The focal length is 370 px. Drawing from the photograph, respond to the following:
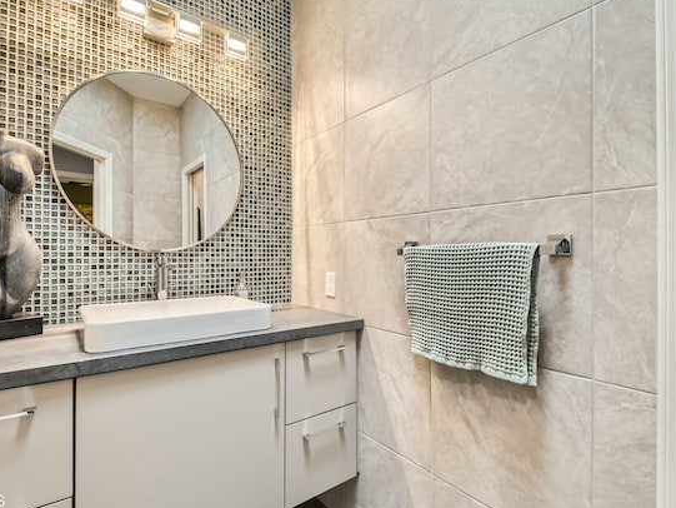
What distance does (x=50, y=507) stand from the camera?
2.72 ft

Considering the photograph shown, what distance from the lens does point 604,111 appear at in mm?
861

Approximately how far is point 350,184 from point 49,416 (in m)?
1.22

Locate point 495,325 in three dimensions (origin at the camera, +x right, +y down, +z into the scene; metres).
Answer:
(0.41, 0.19, 0.99)

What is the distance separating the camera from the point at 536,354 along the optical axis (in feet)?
3.08

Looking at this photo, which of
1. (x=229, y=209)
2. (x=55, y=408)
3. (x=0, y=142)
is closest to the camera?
(x=55, y=408)

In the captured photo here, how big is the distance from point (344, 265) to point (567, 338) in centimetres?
84

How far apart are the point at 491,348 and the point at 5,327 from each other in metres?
1.38

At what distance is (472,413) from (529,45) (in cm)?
102

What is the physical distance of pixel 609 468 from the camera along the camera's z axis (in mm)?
850

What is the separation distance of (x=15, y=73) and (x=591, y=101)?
1718 millimetres

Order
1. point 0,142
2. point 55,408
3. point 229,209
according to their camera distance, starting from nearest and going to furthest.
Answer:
point 55,408 → point 0,142 → point 229,209

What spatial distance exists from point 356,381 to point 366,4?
4.92 feet

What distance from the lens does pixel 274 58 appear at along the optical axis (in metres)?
1.83

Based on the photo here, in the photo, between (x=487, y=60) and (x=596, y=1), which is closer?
(x=596, y=1)

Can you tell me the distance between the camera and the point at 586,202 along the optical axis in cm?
88

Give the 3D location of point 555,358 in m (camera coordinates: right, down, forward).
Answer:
(0.53, 0.26, 0.94)

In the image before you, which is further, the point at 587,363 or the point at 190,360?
the point at 190,360

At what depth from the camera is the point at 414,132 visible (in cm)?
128

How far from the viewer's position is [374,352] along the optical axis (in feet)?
4.69

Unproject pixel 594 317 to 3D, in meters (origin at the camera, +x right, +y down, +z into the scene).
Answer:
(0.58, 0.14, 0.87)

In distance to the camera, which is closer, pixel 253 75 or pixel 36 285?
pixel 36 285

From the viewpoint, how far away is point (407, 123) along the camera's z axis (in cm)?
130
